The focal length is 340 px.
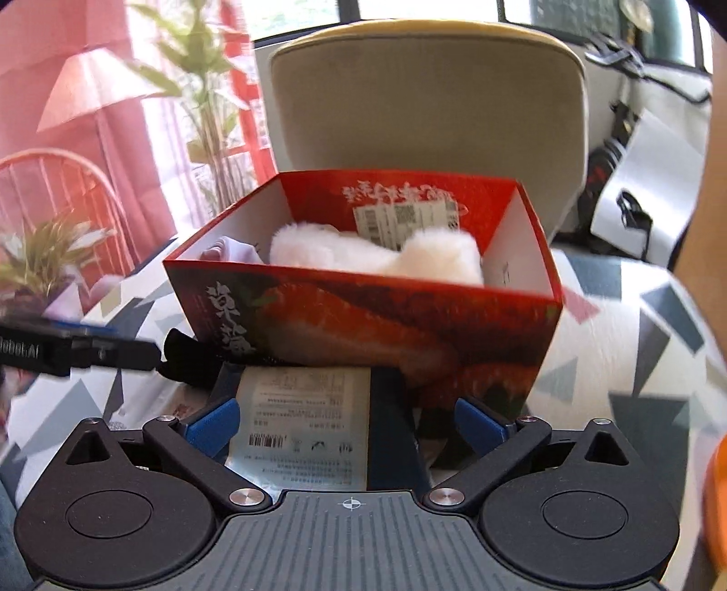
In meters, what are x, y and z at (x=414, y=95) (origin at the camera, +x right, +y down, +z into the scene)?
(0.077, -0.259, 0.329)

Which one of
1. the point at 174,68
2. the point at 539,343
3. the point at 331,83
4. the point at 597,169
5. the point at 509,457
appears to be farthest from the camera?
the point at 597,169

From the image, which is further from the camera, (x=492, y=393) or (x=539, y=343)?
(x=492, y=393)

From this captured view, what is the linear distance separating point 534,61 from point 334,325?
1.173 ft

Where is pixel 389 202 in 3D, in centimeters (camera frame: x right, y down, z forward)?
(5.1, -14.3, 40.1)

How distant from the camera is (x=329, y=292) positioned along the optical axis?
8.79 inches

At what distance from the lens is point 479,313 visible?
19.5 centimetres

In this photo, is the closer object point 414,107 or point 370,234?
point 414,107

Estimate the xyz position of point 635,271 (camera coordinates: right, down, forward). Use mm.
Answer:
(459, -75, 393)

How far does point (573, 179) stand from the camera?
0.395 meters

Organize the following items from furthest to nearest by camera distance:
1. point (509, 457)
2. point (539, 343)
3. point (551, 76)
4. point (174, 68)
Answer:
point (174, 68), point (551, 76), point (539, 343), point (509, 457)

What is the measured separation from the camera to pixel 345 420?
0.209 meters

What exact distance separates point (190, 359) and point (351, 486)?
0.191 m

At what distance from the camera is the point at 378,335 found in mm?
235

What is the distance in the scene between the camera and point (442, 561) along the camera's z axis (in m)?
0.041

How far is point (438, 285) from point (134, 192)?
615mm

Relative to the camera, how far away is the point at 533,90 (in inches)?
11.09

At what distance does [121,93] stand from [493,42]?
2.000 ft

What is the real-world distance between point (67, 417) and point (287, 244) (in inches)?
13.54

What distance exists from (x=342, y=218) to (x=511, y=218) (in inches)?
8.46

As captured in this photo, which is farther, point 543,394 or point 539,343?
point 543,394

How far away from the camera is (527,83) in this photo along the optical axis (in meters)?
0.277

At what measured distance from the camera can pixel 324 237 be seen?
308 millimetres
